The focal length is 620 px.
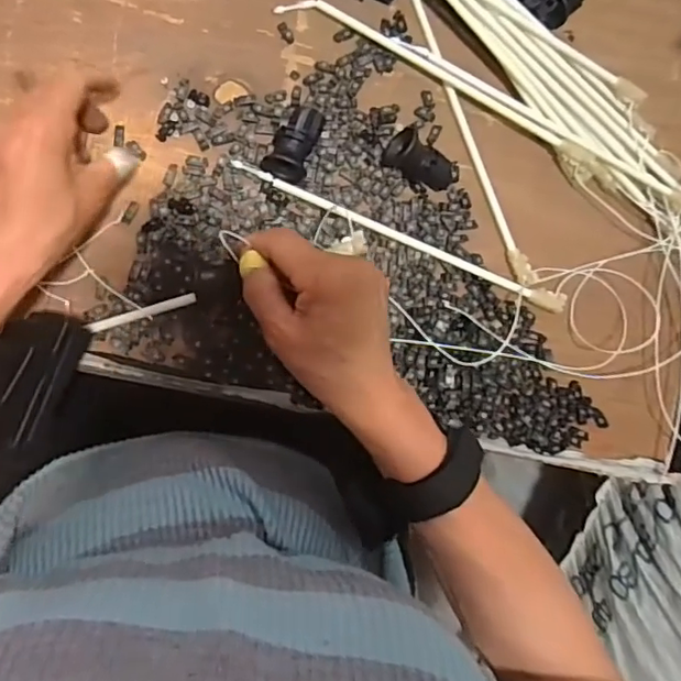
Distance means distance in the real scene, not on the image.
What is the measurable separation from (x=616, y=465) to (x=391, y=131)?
0.286m

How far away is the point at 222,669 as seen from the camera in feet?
0.794

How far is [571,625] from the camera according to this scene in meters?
0.374

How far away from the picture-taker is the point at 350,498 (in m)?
0.393

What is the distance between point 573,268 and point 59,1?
15.78 inches

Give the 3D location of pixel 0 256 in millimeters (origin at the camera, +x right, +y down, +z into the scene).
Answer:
(-171, -44, 299)

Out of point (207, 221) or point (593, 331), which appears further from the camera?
point (593, 331)

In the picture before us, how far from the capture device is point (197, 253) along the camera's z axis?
40.1 cm

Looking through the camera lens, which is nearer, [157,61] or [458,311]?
[157,61]

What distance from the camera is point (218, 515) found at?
39.8 centimetres

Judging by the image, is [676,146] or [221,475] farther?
[676,146]

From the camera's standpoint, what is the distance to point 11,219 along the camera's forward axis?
0.986ft

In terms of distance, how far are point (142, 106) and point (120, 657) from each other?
0.311 meters

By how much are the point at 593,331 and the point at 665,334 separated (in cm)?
5.4

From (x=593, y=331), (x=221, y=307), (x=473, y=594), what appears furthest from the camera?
(x=593, y=331)

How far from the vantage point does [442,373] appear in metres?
0.440

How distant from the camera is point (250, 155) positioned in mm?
405

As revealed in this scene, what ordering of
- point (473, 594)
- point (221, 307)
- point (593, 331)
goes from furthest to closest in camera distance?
point (593, 331)
point (221, 307)
point (473, 594)

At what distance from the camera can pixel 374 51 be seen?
413mm

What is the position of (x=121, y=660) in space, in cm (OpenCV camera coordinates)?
(-8.0, 11.0, 24.0)

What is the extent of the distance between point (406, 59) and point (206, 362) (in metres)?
0.249

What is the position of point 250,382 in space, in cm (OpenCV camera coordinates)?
(-6.2, 2.3, 42.1)

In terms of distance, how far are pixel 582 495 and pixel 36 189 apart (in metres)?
0.552
